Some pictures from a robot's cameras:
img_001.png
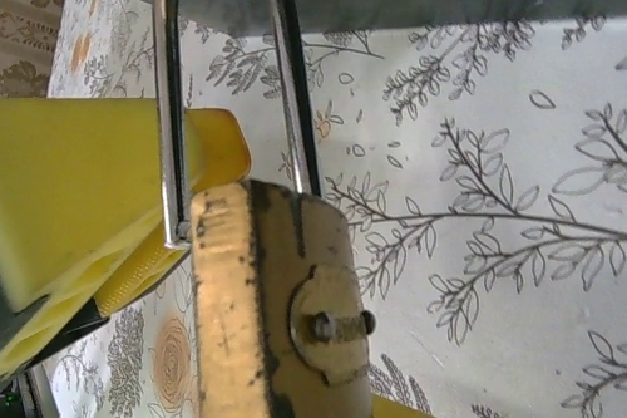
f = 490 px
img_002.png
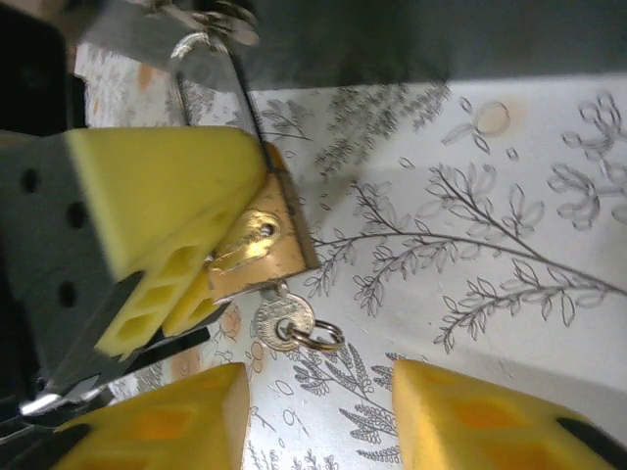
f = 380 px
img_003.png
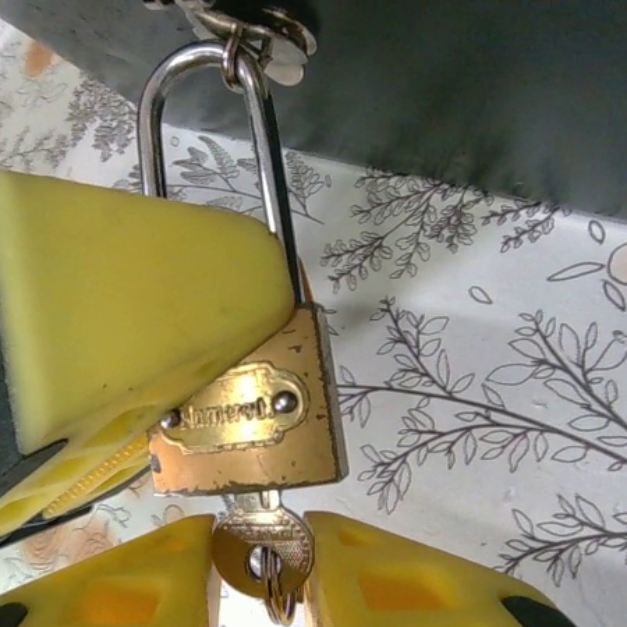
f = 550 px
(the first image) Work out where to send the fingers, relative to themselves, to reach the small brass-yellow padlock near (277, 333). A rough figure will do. It's 0cm left, 4cm up and 3cm back.
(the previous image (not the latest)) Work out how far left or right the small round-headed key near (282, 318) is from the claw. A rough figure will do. About 1cm left, I think.
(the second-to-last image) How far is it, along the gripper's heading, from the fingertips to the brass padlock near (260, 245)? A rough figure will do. It's 1cm.
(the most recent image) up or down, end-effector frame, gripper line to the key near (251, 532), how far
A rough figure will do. That's 1cm up, gripper frame.
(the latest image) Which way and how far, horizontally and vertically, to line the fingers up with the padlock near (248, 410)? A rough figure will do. Translate 0cm left and 3cm up.
